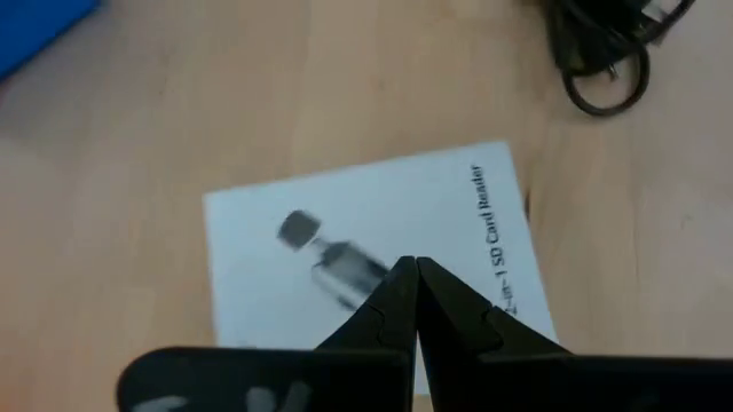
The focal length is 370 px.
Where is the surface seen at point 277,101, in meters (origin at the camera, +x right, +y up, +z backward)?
(-0.040, 0.047, -0.161)

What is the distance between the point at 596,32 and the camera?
0.490 ft

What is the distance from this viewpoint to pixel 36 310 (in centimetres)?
14.3

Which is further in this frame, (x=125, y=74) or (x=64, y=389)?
(x=125, y=74)

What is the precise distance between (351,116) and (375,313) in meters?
0.107

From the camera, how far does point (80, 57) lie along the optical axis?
169 millimetres

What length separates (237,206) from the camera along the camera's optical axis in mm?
150

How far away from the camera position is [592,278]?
14.0cm

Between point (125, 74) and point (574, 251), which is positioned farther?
point (125, 74)

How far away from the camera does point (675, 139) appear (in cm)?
15.1

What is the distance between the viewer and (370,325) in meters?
0.065

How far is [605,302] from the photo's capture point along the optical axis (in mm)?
138

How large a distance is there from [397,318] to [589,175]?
0.397 feet

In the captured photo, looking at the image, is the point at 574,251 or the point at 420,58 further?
the point at 420,58

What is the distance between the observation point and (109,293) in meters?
0.144

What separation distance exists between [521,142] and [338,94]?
80 millimetres

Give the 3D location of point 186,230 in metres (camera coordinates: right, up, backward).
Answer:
(-0.074, -0.008, -0.149)

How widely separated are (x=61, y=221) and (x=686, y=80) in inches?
10.61

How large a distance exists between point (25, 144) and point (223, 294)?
11.3 cm

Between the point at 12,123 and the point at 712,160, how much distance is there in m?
0.298

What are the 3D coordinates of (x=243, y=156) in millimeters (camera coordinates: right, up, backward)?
(-53, 22, -155)
